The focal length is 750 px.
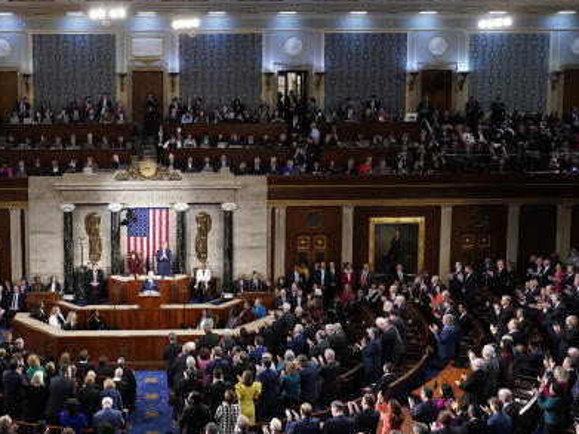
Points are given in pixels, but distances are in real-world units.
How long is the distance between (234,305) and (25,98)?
12116 mm

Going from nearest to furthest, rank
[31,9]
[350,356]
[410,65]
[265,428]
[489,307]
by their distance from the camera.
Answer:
[265,428] < [350,356] < [489,307] < [31,9] < [410,65]

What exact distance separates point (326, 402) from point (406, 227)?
11222 millimetres

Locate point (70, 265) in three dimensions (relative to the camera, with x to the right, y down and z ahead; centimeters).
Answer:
(-654, 147, 2186)

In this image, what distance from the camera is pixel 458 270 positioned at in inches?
827

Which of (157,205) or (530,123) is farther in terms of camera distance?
(530,123)

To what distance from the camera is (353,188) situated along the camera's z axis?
75.6 ft

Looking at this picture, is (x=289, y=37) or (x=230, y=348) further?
(x=289, y=37)

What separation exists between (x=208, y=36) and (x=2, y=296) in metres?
12.5

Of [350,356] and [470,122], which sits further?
[470,122]

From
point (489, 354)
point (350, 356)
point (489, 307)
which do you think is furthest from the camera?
point (489, 307)

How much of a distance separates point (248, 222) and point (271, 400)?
35.1 feet

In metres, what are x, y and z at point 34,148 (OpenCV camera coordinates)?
(-7.87, -2.10, 22.33)

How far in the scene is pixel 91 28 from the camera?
1013 inches

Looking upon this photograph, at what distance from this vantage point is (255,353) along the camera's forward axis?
13881mm

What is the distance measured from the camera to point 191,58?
26.7 meters

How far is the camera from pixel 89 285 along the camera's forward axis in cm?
2135

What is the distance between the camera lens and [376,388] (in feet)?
45.5

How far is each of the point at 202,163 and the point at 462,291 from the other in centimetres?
812

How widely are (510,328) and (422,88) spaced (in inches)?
602

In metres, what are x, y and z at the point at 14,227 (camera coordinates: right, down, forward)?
(-8.19, 0.33, 21.50)

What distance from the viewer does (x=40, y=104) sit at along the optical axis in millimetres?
25939

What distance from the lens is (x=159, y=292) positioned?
1917 cm
